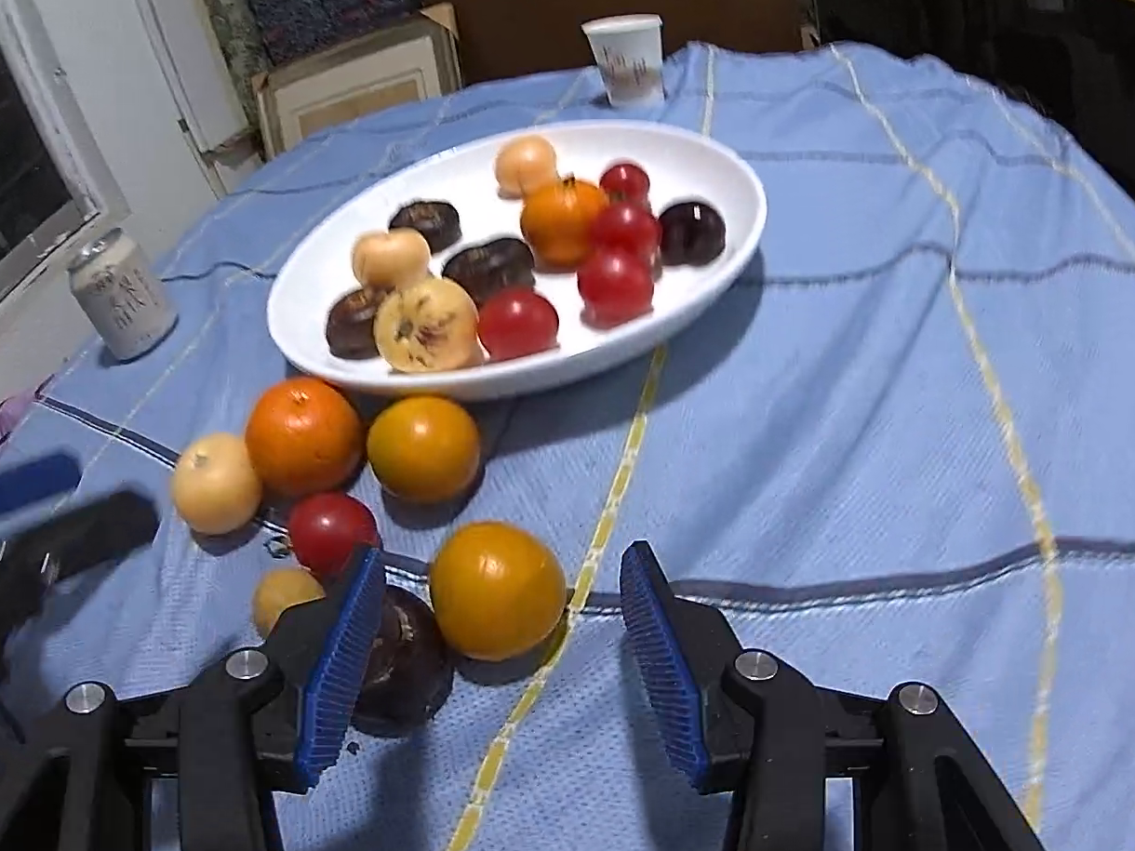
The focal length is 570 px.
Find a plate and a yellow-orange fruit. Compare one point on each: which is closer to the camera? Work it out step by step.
Plate: at (723, 214), depth ~ 25.6 cm
Yellow-orange fruit: at (498, 589), depth ~ 13.8 cm
Depths: 13.8 < 25.6
Answer: yellow-orange fruit
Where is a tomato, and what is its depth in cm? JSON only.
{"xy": [331, 533], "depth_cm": 17.7}
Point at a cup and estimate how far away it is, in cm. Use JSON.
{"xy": [626, 59], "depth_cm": 43.3}
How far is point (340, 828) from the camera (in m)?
0.123
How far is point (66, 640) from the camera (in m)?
0.190
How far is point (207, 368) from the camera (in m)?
0.319
